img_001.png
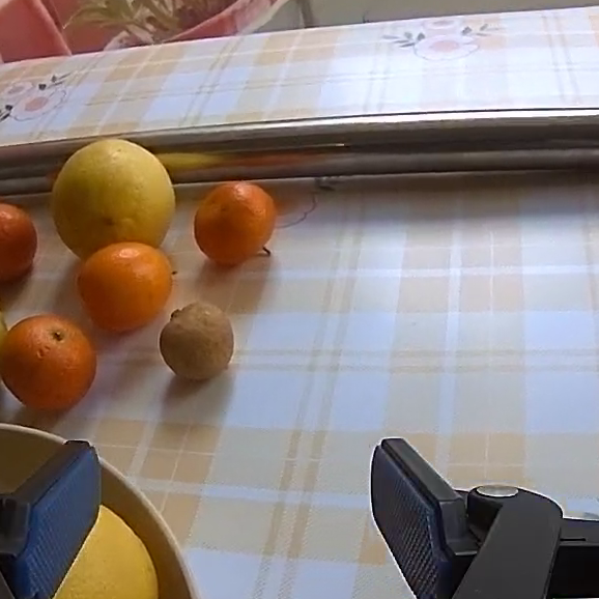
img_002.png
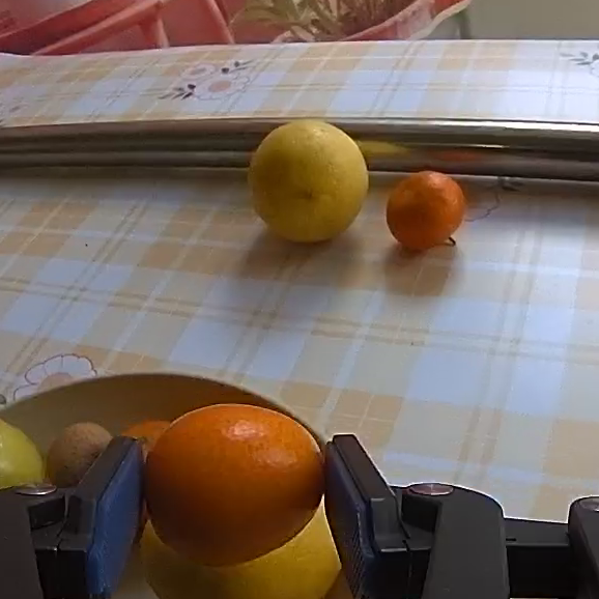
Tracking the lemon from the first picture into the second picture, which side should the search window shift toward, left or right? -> Right.
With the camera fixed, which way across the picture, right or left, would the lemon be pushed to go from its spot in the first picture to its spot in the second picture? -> Right.
